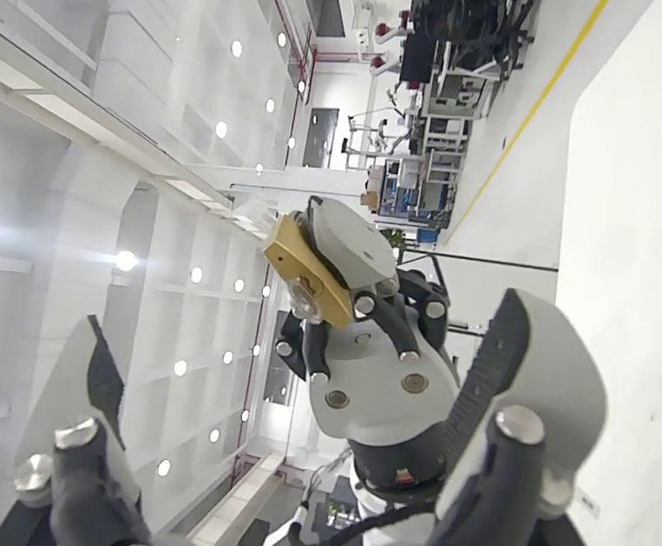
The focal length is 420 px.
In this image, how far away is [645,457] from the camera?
35.0cm

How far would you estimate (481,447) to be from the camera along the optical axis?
91mm

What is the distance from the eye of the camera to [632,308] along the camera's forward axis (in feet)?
1.35

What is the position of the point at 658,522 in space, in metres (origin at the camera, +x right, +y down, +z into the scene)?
(0.243, 0.183, 0.316)

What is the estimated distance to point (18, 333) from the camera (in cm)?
363.3

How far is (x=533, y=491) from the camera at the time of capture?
0.08 meters

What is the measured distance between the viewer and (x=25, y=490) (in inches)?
3.17

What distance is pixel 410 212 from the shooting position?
676.6cm

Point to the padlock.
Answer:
(309, 269)

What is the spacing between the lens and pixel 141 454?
516.8 centimetres

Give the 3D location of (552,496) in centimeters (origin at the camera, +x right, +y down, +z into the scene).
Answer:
(4.7, 4.7, 9.1)
